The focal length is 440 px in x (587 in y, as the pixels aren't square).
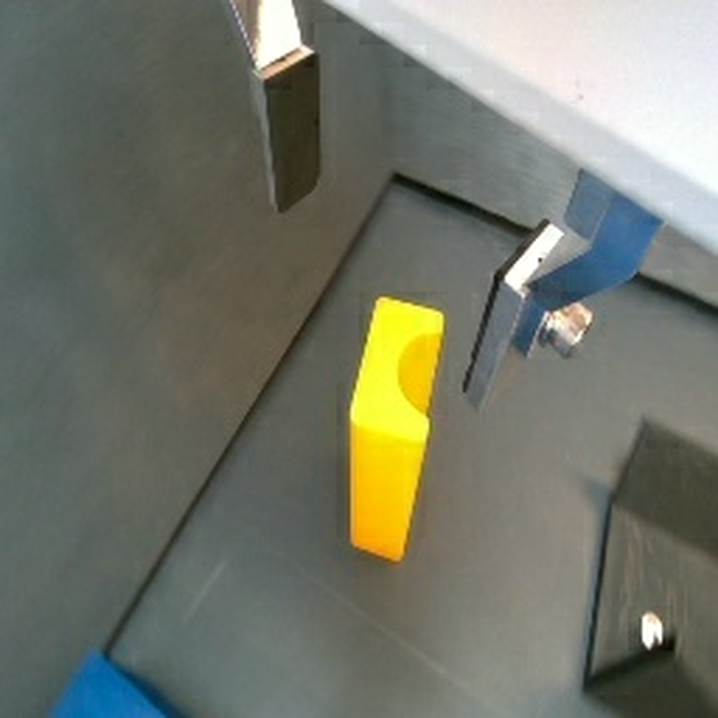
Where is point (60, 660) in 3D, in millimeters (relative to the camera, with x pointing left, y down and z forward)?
(133, 102, 199)

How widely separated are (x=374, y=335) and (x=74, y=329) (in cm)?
14.7

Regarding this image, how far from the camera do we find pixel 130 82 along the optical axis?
0.24 meters

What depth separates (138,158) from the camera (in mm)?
237

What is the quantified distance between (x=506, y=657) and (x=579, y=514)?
7.6cm

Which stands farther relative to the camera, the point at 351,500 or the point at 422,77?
the point at 422,77

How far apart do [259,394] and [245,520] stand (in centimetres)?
6.4

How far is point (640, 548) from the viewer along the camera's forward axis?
23.2 centimetres

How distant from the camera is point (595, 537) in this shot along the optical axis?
0.793 ft

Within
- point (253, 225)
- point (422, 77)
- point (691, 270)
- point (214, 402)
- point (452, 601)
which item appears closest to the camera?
point (452, 601)

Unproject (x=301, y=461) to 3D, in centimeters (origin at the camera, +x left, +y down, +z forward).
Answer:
(2.9, 4.5, 26.4)

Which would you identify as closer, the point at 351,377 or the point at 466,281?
the point at 351,377

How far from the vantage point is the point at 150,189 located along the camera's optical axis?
0.787 ft

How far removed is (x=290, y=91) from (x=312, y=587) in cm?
18.1

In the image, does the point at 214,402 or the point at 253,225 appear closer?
the point at 214,402

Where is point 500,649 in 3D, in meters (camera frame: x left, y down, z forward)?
(-0.075, 0.107, 0.217)

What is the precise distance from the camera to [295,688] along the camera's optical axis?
0.689ft

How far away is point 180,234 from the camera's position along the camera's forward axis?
0.25 metres

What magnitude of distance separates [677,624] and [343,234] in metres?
0.27

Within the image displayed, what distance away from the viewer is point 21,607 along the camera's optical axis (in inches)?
7.52

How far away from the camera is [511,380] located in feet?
0.95

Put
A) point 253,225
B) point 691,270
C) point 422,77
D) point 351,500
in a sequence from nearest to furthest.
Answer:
1. point 351,500
2. point 253,225
3. point 691,270
4. point 422,77

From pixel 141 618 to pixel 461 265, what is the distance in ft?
0.89
